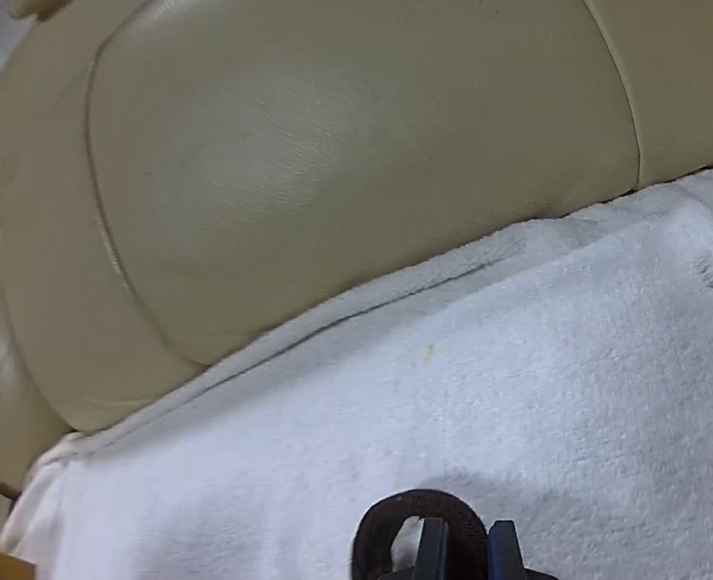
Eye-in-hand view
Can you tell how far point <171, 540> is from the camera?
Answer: Estimated at 21.2 centimetres.
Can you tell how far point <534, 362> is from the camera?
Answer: Estimated at 16.5 centimetres.
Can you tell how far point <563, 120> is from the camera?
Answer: Estimated at 19.9 centimetres.
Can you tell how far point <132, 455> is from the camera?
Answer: Estimated at 29.8 centimetres.
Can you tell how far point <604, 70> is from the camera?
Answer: Estimated at 18.7 centimetres.
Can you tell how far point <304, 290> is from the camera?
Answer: Estimated at 25.3 centimetres.
